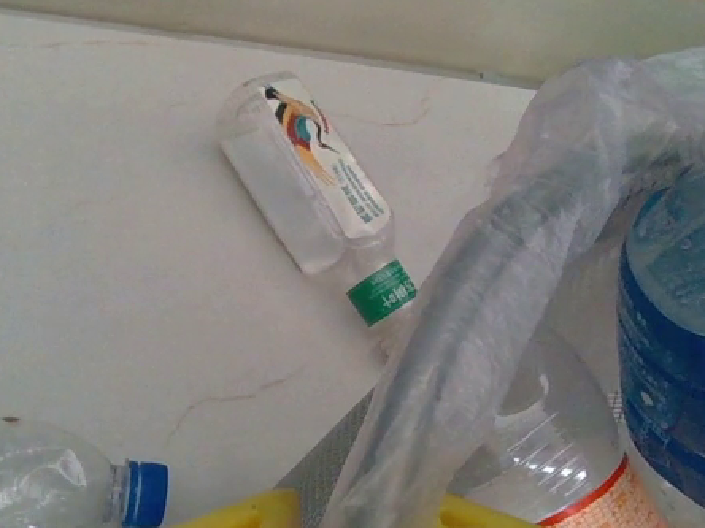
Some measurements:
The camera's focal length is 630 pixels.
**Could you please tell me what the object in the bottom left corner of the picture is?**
It is a clear plastic bottle with a blue cap.

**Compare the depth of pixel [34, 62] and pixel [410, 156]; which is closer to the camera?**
Pixel [34, 62]

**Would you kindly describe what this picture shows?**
Several plastic bottles, some clear and one blue, lie on and around a pale surface with faint reddish-brown veins, with a dark tube-like object wrapped in clear plastic crossing the right side and yellow gripper tips at the bottom edge.

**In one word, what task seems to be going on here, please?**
Sorting

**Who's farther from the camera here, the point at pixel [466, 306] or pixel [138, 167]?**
Pixel [138, 167]

